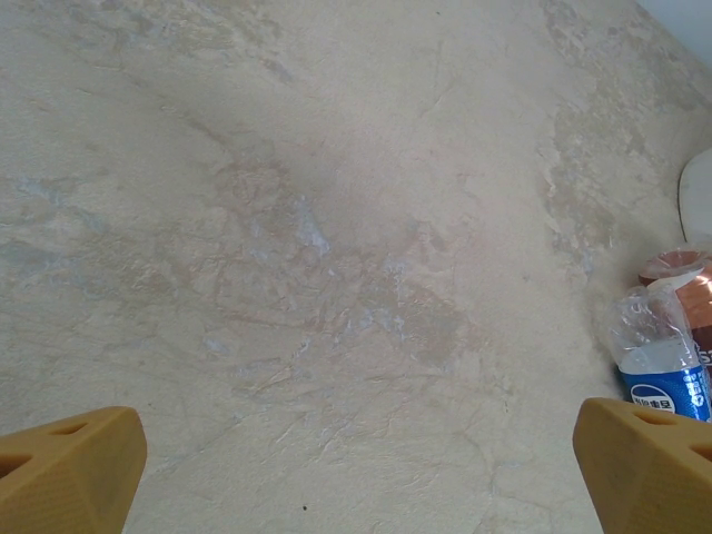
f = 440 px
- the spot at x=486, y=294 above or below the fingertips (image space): above
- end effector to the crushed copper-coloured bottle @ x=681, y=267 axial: 8 inches
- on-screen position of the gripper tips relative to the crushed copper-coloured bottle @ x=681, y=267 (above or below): below
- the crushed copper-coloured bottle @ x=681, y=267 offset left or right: 9 inches to the right
